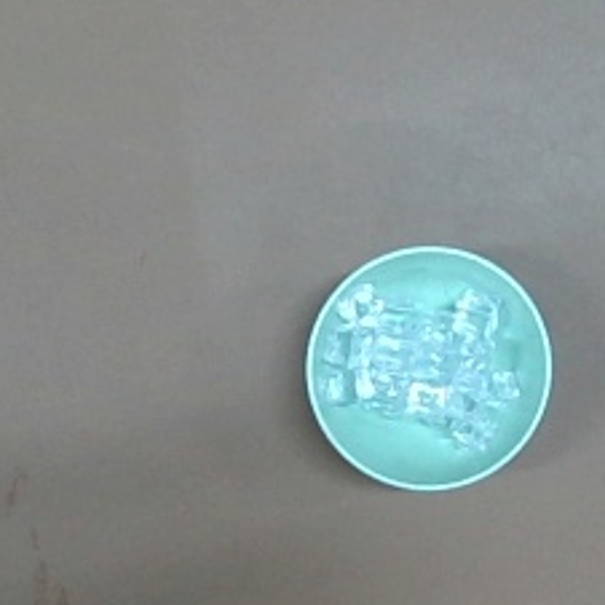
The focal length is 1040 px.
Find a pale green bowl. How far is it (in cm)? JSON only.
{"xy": [400, 453], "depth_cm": 59.7}
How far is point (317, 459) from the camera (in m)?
0.63
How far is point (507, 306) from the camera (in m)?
0.59
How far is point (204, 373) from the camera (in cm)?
61.7
